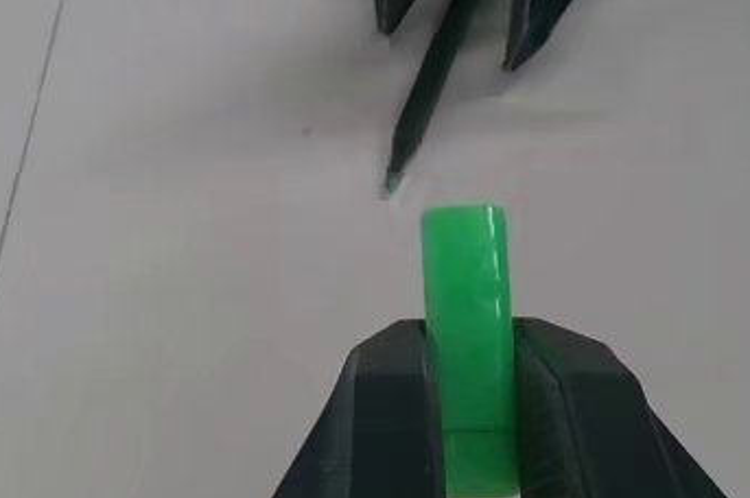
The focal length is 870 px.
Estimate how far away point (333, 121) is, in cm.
31.2
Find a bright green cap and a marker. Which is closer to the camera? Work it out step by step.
Bright green cap: at (464, 234), depth: about 9.7 cm
Marker: at (449, 36), depth: about 31.6 cm
Compare the depths: 9.7 < 31.6
Answer: bright green cap
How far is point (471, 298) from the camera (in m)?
0.095
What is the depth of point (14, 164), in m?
0.347
